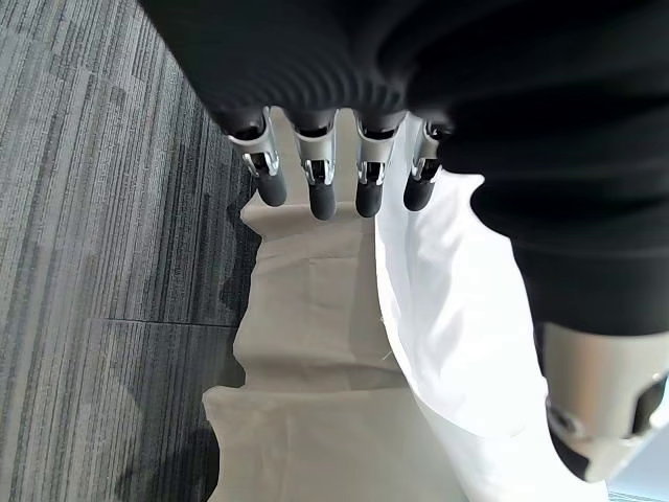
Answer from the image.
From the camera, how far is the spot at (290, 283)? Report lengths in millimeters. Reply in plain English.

I'd say 435 mm.

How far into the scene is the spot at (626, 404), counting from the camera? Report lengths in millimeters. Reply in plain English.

It's about 61 mm away.

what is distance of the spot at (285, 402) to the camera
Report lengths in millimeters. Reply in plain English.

The spot at (285, 402) sits about 403 mm away.

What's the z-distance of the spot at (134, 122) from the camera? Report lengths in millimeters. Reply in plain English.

I'd estimate 627 mm.

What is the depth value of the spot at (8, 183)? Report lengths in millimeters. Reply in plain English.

It's 480 mm away.

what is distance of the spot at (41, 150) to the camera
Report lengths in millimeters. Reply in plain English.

Around 516 mm.

